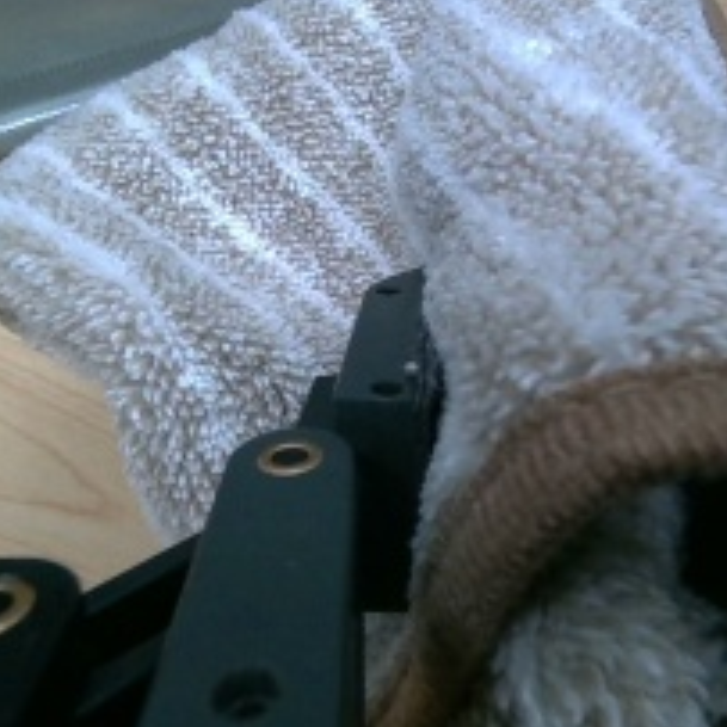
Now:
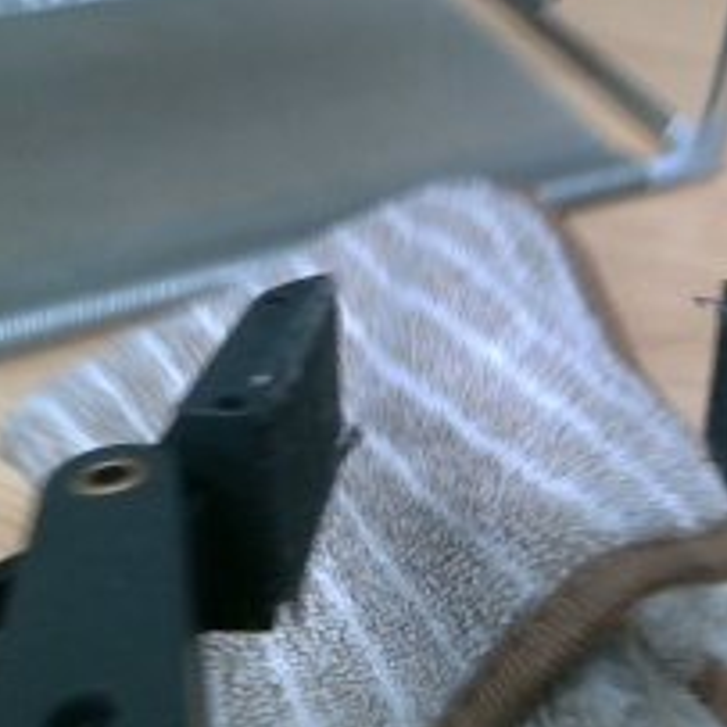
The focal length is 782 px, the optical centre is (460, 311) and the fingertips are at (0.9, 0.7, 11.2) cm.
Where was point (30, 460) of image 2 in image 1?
[9, 288]
